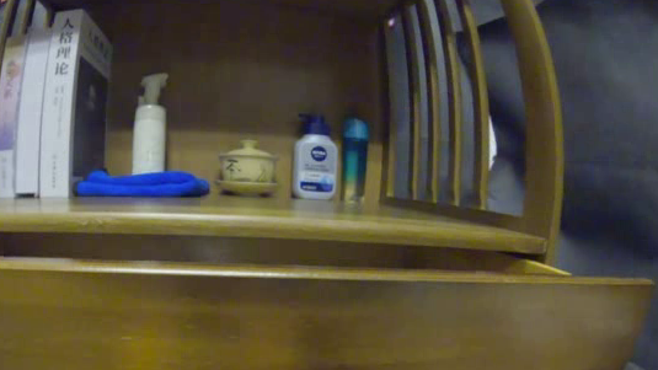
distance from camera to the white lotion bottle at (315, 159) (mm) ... 556
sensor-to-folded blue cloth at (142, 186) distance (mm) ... 387
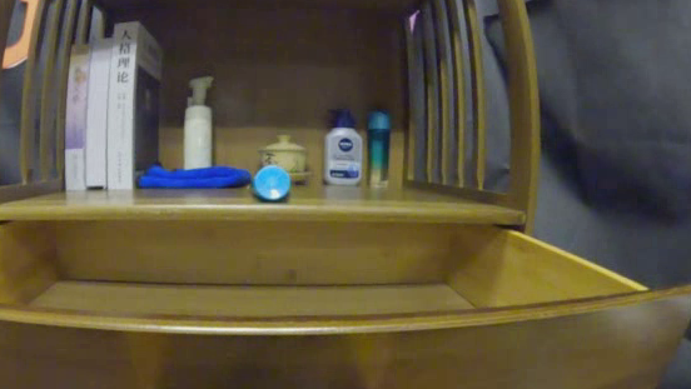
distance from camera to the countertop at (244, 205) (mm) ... 314
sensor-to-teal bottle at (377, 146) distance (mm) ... 673
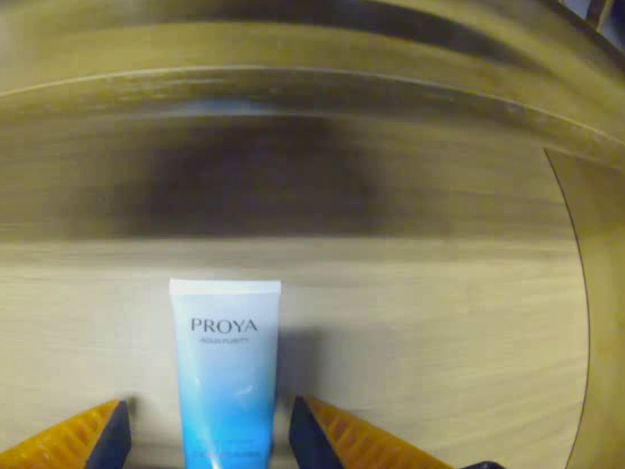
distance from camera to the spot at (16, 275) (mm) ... 132
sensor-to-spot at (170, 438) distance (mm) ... 125
